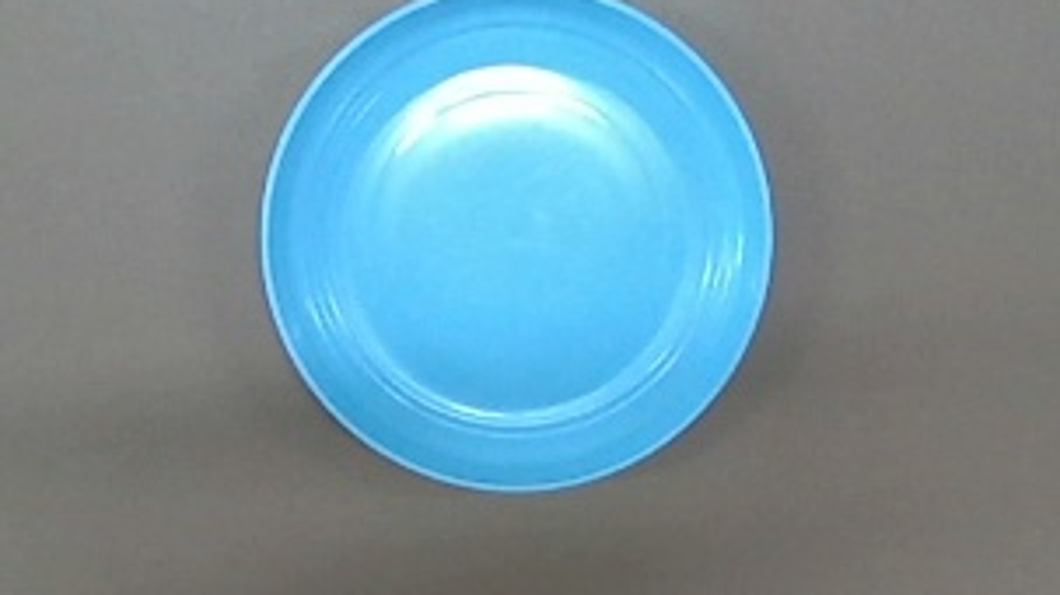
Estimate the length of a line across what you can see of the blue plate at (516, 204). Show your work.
Real span ≈ 19.8 cm
Edge pixels: (264, 236), (771, 236)
Span in pixels = 771 - 264 = 507 px
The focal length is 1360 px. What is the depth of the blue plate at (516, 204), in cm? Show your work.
Distance from the camera = focal length × real span / span in pixels = 1360 × 19.8 / 507 = 53.1 cm
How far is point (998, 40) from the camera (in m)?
0.541
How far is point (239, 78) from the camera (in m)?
0.531
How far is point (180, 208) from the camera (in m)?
0.541
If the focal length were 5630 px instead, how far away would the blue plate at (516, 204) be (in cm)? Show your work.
Distance from the camera = focal length × real span / span in pixels = 5630 × 19.8 / 507 = 219.9 cm
